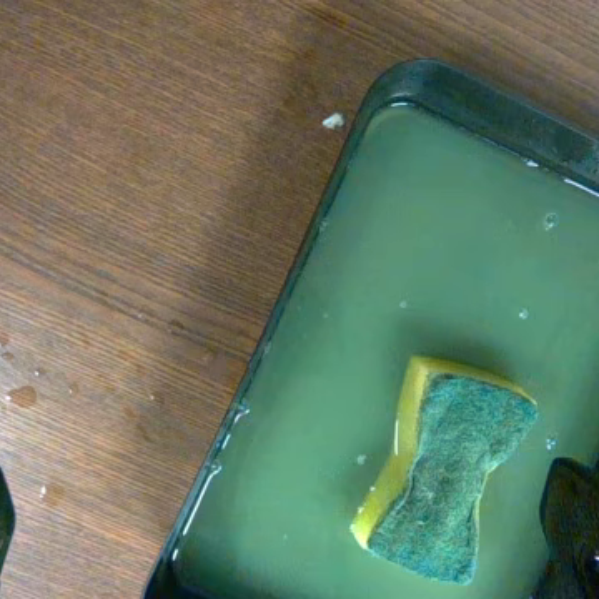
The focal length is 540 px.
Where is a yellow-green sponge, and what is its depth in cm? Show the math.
Location: (466, 413)
Opposite edges: (402, 565), (480, 370)
Size in the image = sqrt((480 - 402)^2 + (565 - 370)^2) = 210 px
True size: about 9.4 cm
Depth = focal length * true size / size in the image = 540 * 9.4 / 210 = 24.2 cm
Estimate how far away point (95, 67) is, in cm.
25.1
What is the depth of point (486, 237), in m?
0.26
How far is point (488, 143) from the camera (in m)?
0.25
